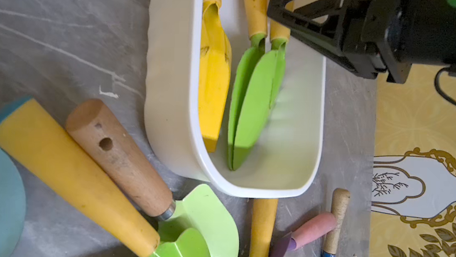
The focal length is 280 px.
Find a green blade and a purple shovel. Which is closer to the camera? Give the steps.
Green blade: at (255, 51), depth ≈ 22.4 cm
Purple shovel: at (321, 223), depth ≈ 36.9 cm
Comparison: 22.4 < 36.9
Answer: green blade
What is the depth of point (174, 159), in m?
0.18
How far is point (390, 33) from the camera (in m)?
0.15
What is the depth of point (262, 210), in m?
0.27
